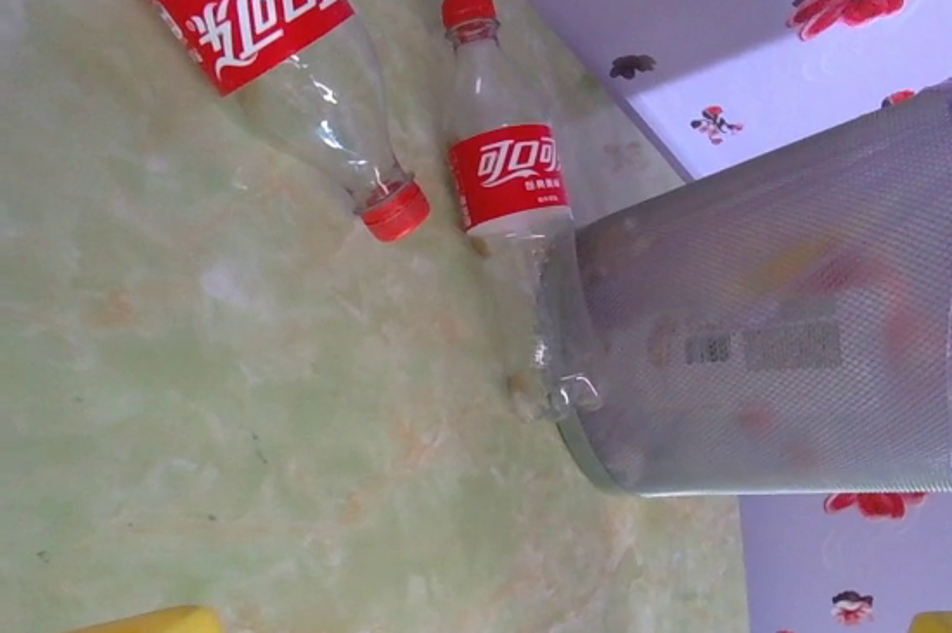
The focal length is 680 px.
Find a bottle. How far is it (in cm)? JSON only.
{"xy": [279, 42], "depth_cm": 24.0}
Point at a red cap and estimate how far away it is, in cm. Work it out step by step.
Location: (390, 220)
Endpoints: (372, 231), (425, 198)
Size in pixels = sqrt((425 - 372)**2 + (231 - 198)**2) = 62 px
Real size ~ 2.8 cm
Depth = focal length * real size / size in pixels = 680 * 2.8 / 62 = 30.7 cm
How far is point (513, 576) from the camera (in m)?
0.39
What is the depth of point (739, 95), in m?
0.68
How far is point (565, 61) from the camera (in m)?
0.56
